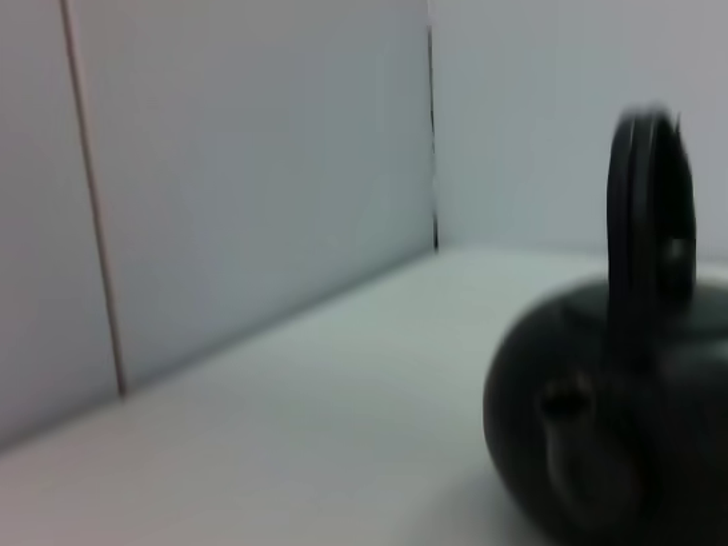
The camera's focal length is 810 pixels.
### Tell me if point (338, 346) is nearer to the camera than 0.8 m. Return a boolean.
true

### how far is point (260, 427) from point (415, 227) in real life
It comes to 36.9 cm.

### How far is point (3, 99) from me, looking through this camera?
Somewhere near 40.9 cm.

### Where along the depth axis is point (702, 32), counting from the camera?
Close to 64.8 cm.

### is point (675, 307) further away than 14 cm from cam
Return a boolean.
true

